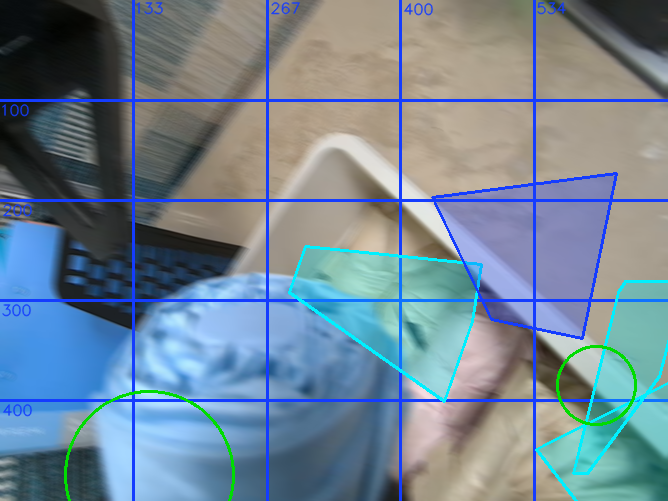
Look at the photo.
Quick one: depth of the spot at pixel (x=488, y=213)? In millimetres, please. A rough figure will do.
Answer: 353 mm
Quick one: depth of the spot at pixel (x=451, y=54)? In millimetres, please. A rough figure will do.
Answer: 390 mm
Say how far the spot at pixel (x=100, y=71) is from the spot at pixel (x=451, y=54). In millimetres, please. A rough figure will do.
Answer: 377 mm
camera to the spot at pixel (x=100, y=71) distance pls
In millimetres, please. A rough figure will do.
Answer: 95 mm
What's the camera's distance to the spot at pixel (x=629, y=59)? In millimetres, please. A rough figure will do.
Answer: 314 mm
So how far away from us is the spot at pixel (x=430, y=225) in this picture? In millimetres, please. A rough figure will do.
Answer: 232 mm
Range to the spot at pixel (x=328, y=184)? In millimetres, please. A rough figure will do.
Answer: 310 mm
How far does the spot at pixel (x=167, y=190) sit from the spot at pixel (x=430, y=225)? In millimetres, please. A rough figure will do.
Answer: 713 mm
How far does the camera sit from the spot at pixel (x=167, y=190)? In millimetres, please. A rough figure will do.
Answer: 767 mm
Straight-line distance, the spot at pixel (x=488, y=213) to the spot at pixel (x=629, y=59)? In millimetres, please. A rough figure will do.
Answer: 139 mm
